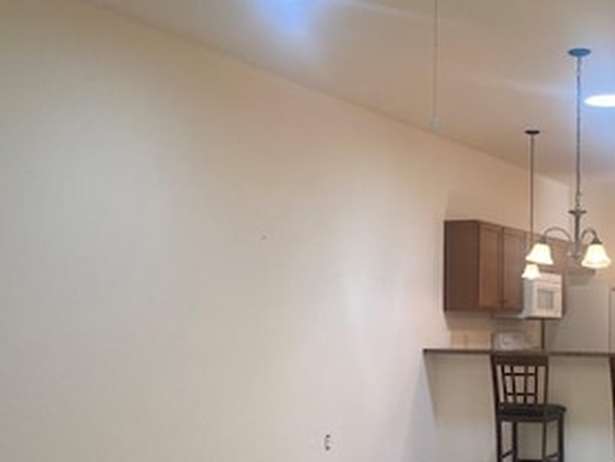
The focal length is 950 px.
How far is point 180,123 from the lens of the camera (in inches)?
205

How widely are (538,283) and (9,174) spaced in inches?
214

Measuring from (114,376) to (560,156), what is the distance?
4.93 meters

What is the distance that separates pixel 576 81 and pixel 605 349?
4.46 metres

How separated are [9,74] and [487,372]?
167 inches

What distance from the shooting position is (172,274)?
5093 millimetres

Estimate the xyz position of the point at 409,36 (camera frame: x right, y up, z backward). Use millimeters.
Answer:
(539, 1005, -4962)

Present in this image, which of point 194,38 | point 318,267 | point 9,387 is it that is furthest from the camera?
point 318,267

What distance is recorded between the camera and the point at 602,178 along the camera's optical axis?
9.59 metres

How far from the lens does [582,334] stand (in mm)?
9495

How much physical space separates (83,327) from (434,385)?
3483mm

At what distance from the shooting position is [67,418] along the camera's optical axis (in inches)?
177

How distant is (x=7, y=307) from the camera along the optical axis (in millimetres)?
4286

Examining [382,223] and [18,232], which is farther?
[382,223]

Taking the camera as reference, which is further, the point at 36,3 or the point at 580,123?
the point at 580,123

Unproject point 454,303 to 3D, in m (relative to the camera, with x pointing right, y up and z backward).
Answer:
(1.19, -0.59, -7.60)

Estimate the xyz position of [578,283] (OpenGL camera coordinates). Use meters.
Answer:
(2.94, -0.56, -9.97)

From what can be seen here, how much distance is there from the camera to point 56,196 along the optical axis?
179 inches

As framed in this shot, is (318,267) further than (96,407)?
Yes

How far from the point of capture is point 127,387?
15.8 feet

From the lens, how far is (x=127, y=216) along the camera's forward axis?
488 centimetres

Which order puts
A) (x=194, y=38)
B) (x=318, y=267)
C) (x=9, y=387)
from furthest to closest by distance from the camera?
(x=318, y=267), (x=194, y=38), (x=9, y=387)

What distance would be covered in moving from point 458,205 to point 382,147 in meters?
1.25
